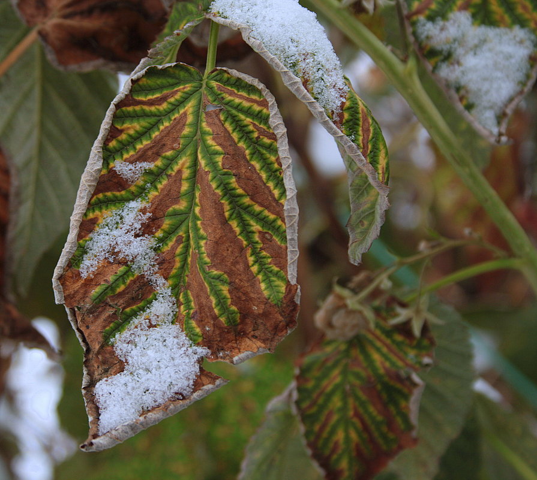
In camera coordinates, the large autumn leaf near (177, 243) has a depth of 17.0 centimeters.
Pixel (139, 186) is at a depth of 17.0 centimeters.
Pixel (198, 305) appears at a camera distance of 16.7 centimeters.
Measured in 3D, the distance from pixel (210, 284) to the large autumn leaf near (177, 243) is 1.2 centimeters.
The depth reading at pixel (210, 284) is 16.7 centimeters.
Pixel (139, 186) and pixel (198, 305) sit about 2.8 centimeters from each other.
